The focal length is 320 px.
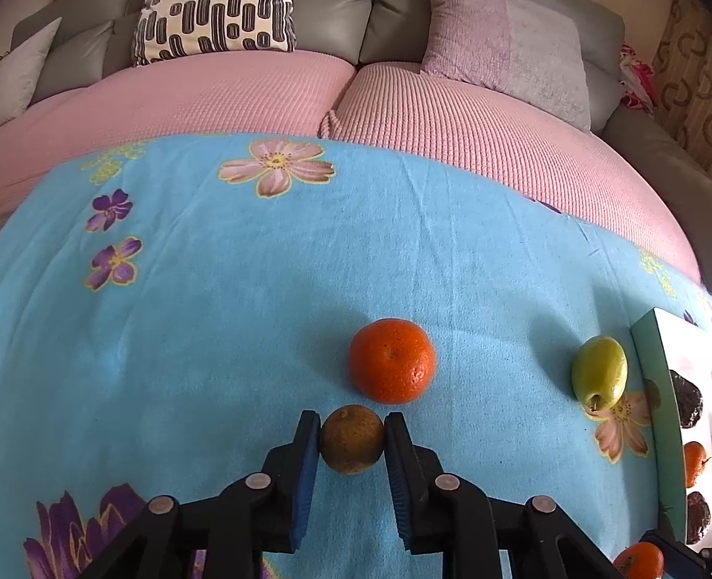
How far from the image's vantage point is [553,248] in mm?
237

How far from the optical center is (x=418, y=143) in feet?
1.105

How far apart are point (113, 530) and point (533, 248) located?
320 millimetres

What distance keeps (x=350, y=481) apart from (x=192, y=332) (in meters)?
0.105

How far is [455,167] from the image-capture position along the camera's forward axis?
278mm

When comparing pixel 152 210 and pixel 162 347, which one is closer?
pixel 162 347

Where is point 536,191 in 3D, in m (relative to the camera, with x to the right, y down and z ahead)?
(0.208, -0.121, 0.323)

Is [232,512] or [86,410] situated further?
[86,410]

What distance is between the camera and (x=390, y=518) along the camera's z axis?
0.109 metres

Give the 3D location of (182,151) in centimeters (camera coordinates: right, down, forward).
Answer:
(-15.0, -12.8, 23.9)

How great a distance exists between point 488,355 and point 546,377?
43 millimetres

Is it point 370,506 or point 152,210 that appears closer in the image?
point 370,506

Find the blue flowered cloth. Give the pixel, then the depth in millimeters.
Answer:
(217, 333), 148 millimeters

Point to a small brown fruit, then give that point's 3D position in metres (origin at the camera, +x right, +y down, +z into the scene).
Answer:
(351,439), at (-0.002, 0.053, 0.105)

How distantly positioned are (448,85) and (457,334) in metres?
0.522

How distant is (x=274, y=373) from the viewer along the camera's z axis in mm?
142

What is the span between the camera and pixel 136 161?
22.6cm

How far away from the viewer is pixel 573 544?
0.044 meters

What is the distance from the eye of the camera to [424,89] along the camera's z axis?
1.471 ft
